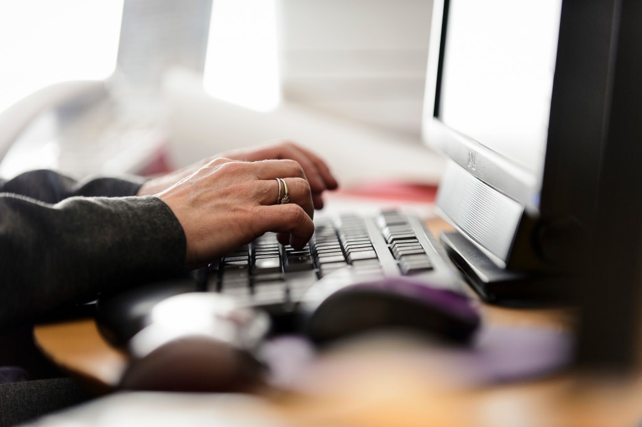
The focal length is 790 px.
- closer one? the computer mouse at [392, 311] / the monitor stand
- The computer mouse.
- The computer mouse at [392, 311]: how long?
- 0.104 meters.
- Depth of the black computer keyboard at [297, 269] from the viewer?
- 0.601 meters.
